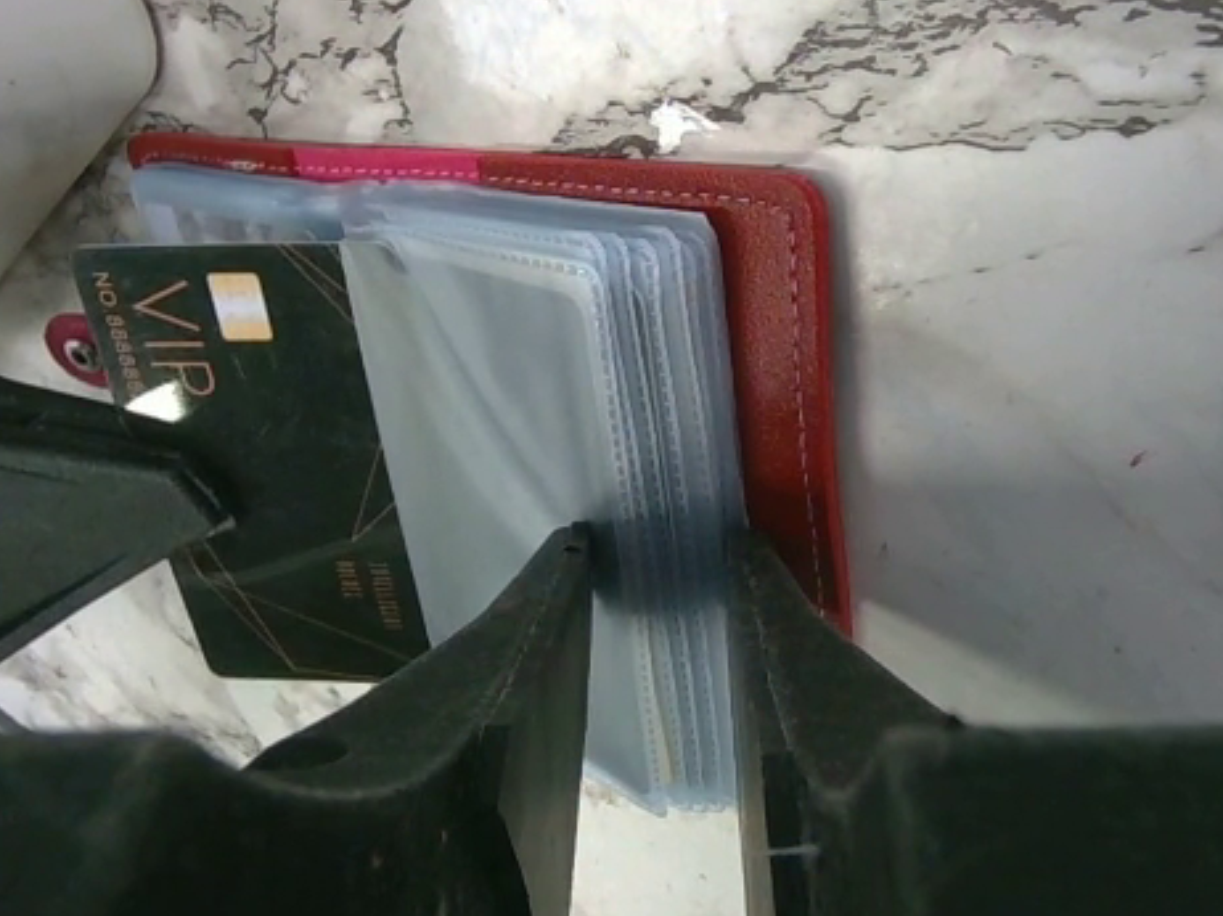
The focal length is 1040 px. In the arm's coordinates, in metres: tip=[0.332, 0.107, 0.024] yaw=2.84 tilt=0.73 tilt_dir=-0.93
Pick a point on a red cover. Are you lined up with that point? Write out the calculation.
Red cover: at (769, 221)
Going straight down, the gripper lands at: (669, 551)
Offset right in the picture ≈ 0.012 m
Offset up in the picture ≈ 0.049 m
Picture right, in the arm's axes = (cos(yaw), sin(yaw)) = (cos(2.84), sin(2.84)) = (-0.955, 0.297)
Picture up, in the arm's axes = (-sin(yaw), cos(yaw)) = (-0.297, -0.955)
Move = offset right × picture right + offset up × picture up = 0.012 × (-0.955, 0.297) + 0.049 × (-0.297, -0.955) = (-0.026, -0.043) m
Target = tip + move = (0.332, 0.107) + (-0.026, -0.043) = (0.306, 0.064) m
Distance to move = √((-0.026)² + (-0.043)²) = 0.050 m
Lined up (within 0.02 m)? 0.050 ≥ 0.02, so no
